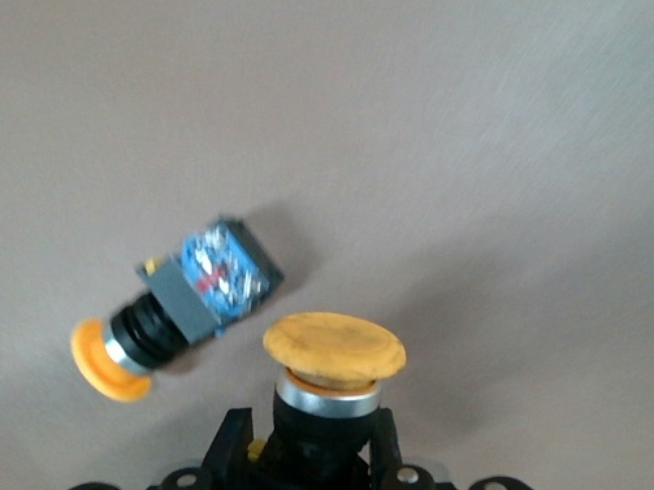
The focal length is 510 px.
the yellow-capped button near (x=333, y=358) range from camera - 13.1 centimeters
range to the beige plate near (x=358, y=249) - beige plate not visible
